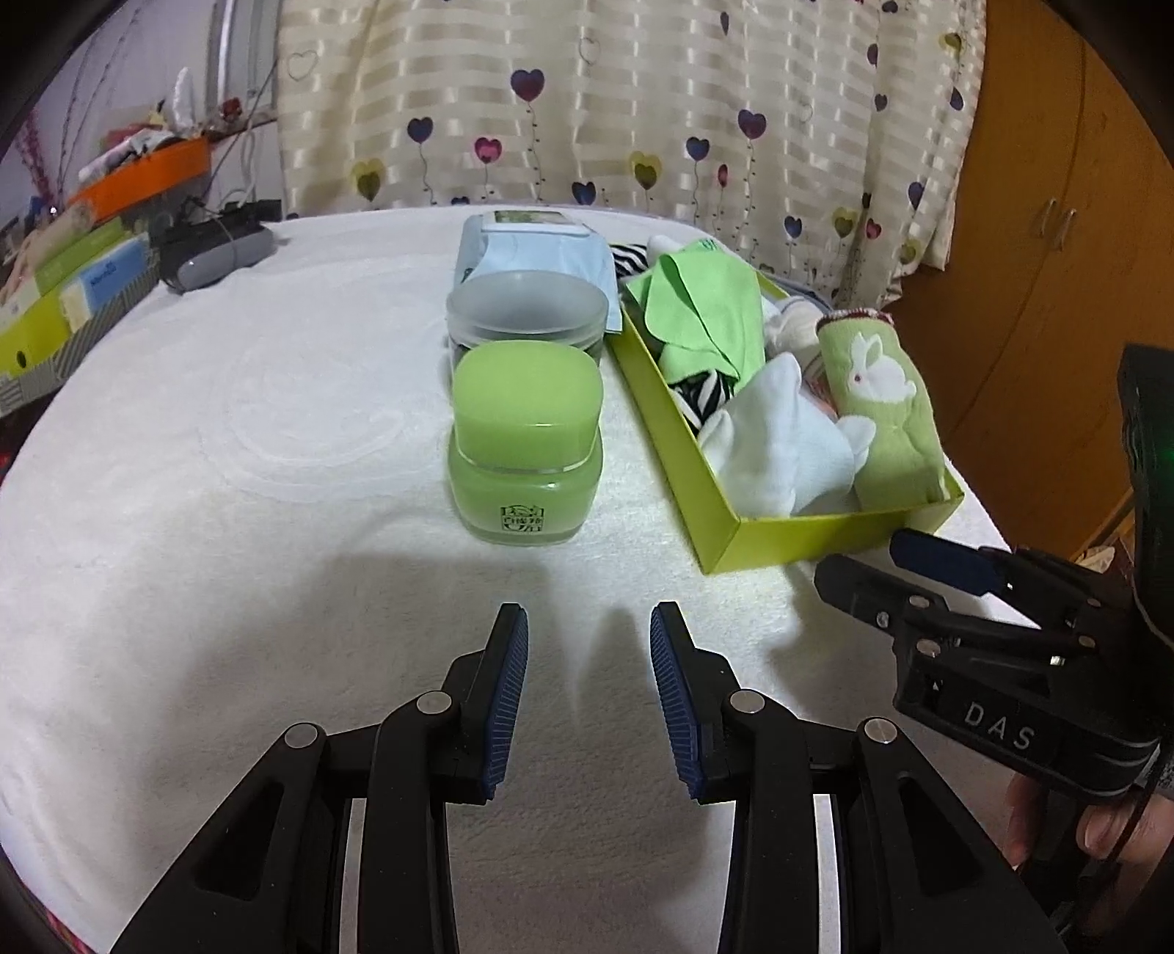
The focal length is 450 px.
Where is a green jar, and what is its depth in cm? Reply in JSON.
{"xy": [525, 456], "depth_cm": 13.1}
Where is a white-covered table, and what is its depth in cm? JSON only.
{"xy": [221, 441], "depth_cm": 18.0}
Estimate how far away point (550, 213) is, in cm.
27.0
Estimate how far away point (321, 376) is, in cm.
22.1
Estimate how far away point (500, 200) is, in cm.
64.8
